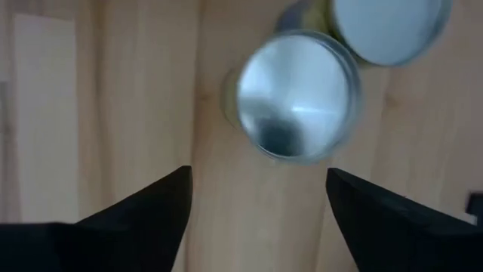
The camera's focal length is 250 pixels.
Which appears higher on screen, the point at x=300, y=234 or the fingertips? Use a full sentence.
In the photo, the fingertips appear higher than the point at x=300, y=234.
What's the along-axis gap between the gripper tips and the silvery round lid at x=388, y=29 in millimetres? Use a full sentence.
In the pointing direction, the distance still to close between the jaws and the silvery round lid at x=388, y=29 is 46 mm.
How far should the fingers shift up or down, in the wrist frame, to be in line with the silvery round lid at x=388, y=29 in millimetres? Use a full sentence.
In the eye-in-hand camera, the up/down gap between the gripper's aim and the silvery round lid at x=388, y=29 is 66 mm up.
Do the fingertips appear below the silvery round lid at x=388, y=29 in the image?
Yes.
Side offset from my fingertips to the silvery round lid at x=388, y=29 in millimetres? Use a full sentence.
The left/right gap between the gripper fingers and the silvery round lid at x=388, y=29 measures 68 mm right.
